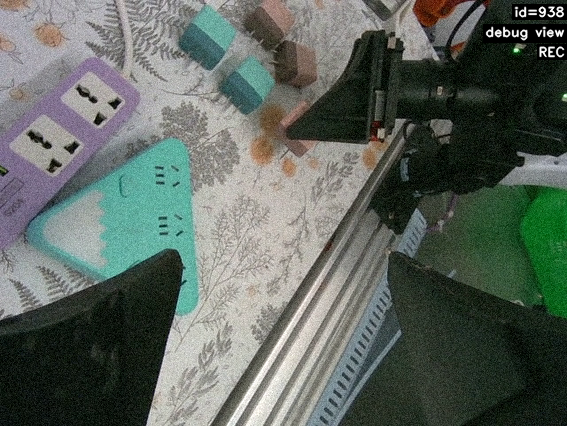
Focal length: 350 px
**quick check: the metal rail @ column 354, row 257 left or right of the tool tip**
right

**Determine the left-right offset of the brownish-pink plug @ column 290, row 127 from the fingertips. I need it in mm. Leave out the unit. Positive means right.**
+6

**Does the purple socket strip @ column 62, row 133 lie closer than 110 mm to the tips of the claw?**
Nope

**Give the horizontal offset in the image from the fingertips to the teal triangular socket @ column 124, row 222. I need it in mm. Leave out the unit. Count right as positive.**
-120

